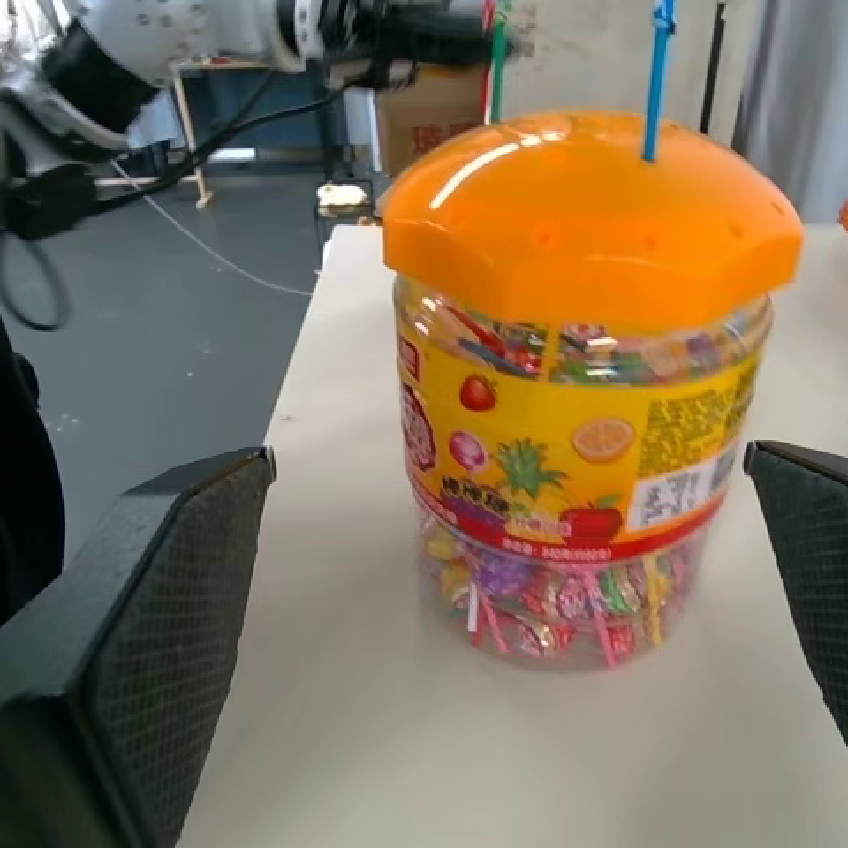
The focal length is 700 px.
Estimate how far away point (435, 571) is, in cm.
29.9
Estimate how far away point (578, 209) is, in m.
0.188
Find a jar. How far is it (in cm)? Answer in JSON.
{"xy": [585, 308], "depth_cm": 18.8}
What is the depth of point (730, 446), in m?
0.235
